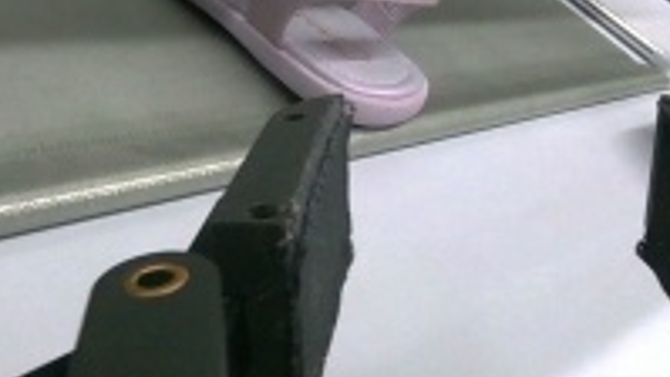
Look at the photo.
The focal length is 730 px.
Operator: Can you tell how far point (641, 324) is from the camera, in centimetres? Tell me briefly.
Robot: Point (641, 324) has a depth from the camera of 24.4 centimetres.
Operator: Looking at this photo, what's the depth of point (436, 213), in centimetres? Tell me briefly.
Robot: Point (436, 213) has a depth from the camera of 25.2 centimetres.
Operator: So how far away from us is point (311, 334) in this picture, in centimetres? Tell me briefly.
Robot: Point (311, 334) appears at a camera distance of 8.3 centimetres.
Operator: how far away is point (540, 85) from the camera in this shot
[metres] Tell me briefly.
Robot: From the viewpoint of this photo, point (540, 85) is 0.334 metres away.
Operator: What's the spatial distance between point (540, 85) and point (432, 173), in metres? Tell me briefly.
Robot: The estimated distance from point (432, 173) to point (540, 85) is 0.100 metres.
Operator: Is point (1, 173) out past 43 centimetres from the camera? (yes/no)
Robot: no
